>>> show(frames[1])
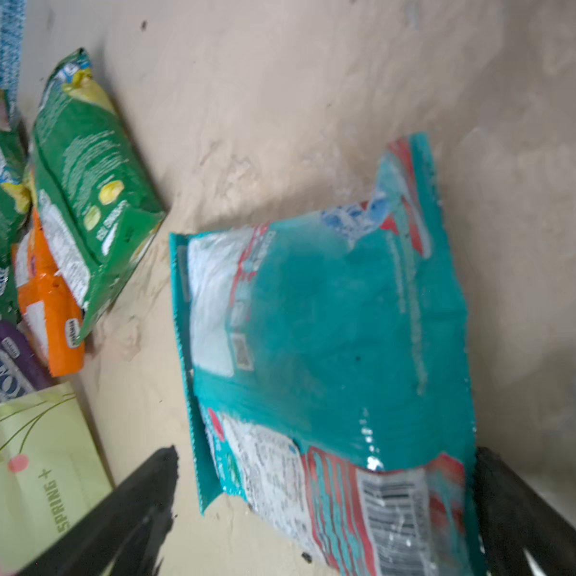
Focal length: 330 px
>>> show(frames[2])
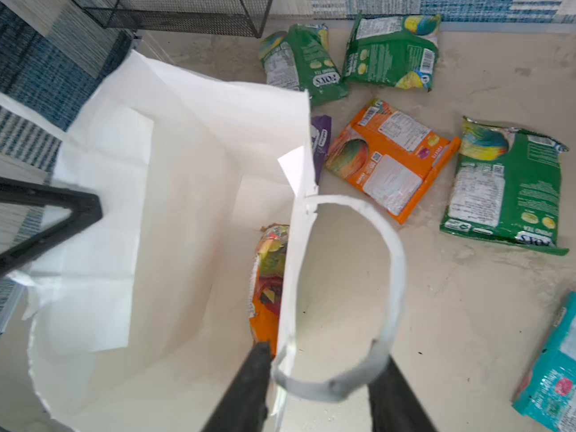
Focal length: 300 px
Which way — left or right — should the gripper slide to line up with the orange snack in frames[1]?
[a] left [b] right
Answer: a
